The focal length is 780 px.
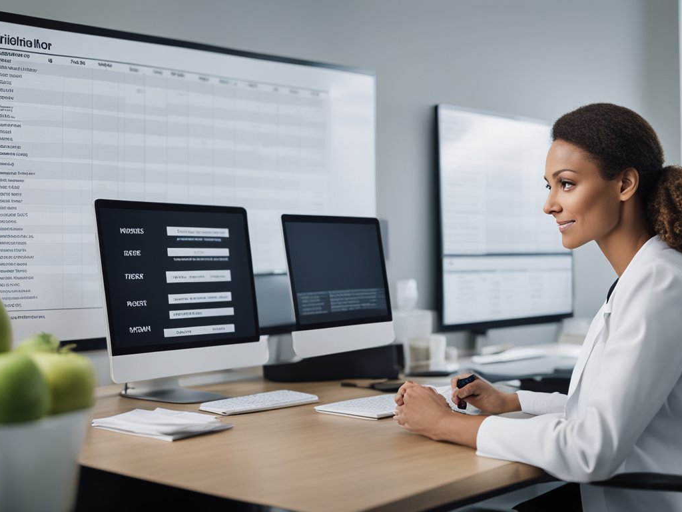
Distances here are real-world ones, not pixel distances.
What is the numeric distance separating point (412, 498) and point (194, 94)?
5.15 ft

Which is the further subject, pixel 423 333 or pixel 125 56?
pixel 423 333

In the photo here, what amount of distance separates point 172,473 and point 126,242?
75 centimetres

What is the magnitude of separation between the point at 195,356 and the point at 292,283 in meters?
0.35

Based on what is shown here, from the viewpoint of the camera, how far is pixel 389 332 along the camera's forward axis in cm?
234

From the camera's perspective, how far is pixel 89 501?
1548 millimetres

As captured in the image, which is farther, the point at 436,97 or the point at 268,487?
the point at 436,97

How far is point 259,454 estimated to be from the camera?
1.37m

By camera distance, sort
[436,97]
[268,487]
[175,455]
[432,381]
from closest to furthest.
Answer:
[268,487] < [175,455] < [432,381] < [436,97]

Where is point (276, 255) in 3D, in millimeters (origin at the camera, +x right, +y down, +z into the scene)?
(-207, -1, 2517)

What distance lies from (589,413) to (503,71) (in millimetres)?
2310

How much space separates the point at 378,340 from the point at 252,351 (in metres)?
0.45

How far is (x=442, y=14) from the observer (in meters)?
3.11

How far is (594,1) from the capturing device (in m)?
3.74

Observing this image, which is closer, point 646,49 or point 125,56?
point 125,56

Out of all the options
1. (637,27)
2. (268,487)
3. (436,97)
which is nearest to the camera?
(268,487)

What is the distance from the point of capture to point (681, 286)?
1364mm

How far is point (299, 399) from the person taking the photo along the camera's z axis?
1.92 m

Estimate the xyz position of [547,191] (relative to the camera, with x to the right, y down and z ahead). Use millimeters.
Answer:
(940, -293, 3514)

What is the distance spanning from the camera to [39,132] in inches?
79.7

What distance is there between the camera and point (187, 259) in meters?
1.93

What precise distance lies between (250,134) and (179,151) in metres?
0.26

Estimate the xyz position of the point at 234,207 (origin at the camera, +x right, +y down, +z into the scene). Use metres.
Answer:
(-0.28, -0.13, 2.04)
